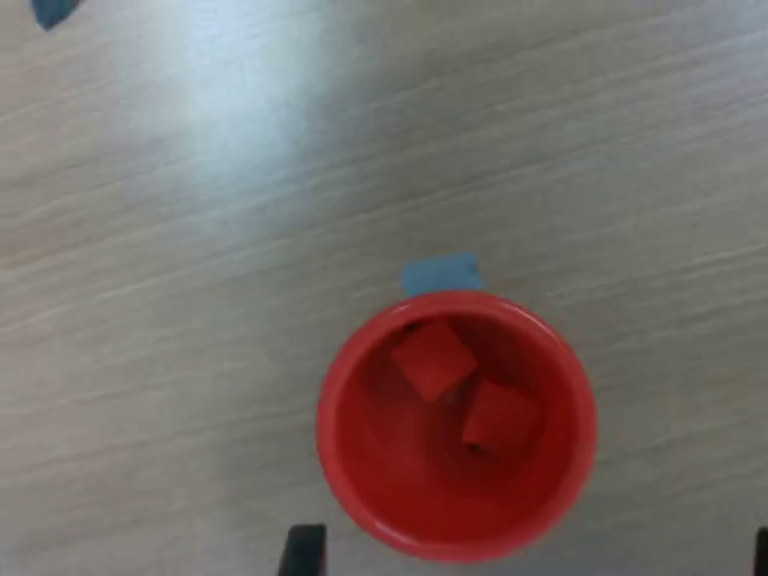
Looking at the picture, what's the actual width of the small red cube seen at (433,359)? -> 2.7 centimetres
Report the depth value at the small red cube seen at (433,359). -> 31.3 centimetres
